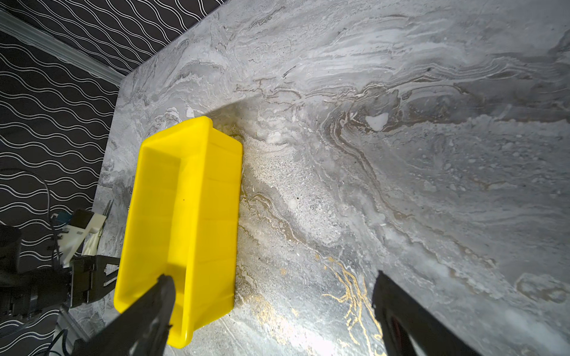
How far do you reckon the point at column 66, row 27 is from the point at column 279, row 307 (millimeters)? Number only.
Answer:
888
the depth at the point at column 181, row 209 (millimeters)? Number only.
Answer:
361
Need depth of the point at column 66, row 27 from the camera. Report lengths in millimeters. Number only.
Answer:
576
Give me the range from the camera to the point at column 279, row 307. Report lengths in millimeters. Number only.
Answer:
229
